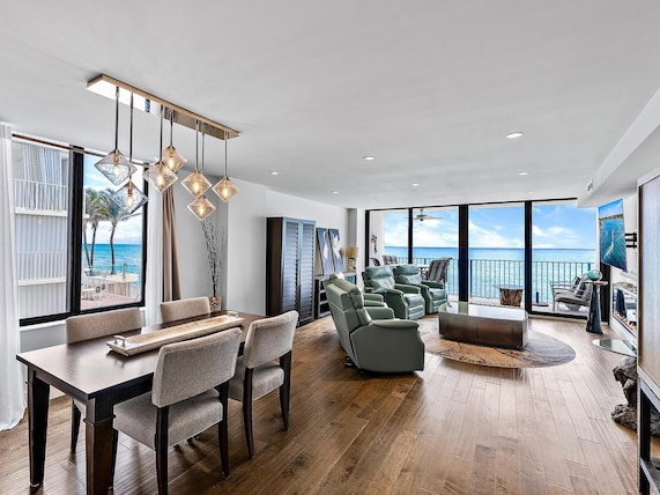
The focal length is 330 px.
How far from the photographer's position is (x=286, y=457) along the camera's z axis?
2.29 m

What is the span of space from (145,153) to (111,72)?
1917 millimetres

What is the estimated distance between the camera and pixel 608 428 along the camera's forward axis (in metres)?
2.72

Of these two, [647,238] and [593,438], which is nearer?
[647,238]

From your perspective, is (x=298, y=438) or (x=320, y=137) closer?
(x=298, y=438)

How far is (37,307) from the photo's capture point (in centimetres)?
319

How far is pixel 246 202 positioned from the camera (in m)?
5.15

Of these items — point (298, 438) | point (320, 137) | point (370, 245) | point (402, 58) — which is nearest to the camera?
point (402, 58)

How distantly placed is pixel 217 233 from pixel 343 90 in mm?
3315

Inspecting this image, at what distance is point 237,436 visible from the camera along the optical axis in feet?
8.26

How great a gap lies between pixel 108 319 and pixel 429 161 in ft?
11.5

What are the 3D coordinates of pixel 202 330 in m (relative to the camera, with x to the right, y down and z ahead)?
(-0.99, 0.64, 2.55)

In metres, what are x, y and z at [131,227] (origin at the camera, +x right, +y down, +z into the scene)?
(-2.41, -0.24, 3.97)

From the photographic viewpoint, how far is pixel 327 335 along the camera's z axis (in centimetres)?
534

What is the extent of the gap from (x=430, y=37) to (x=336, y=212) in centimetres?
667

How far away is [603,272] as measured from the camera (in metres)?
6.18

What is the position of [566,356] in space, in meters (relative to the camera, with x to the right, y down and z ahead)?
(3.10, 1.43, 4.43)

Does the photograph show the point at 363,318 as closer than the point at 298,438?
No

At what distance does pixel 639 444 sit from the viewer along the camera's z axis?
2.03 metres

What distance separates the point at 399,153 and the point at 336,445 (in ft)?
9.08

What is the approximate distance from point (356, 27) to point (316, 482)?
8.20ft

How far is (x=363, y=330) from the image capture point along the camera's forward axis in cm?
372

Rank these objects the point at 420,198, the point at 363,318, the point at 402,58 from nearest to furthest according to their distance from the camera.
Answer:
1. the point at 402,58
2. the point at 363,318
3. the point at 420,198
